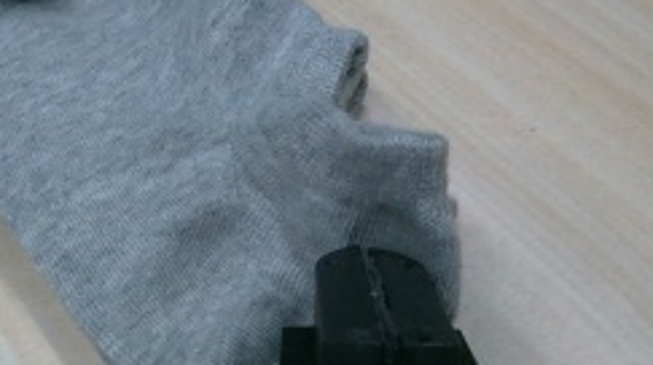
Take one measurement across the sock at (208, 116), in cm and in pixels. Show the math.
Actual size ≈ 7.9 cm
Edges: (29, 254), (330, 24)
Size in pixels = √((330 − 29)² + (254 − 24)²) = 379 px
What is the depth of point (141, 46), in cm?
14.3
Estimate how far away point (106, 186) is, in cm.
11.7
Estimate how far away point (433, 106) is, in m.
0.139
